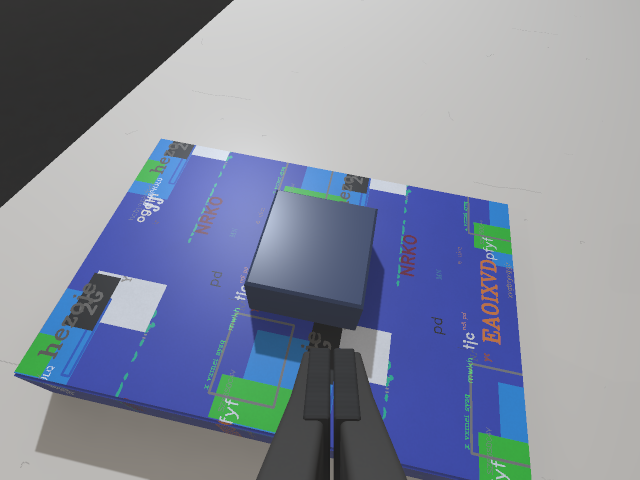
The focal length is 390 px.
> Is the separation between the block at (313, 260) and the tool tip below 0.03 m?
no
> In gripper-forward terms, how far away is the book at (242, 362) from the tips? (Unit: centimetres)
about 3.2 cm
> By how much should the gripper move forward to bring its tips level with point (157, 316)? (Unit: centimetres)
about 4.4 cm
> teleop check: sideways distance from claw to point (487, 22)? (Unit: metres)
right by 0.148 m
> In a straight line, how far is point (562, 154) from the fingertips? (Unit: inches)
about 10.0 in
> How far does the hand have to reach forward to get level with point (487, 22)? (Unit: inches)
about 12.9 in
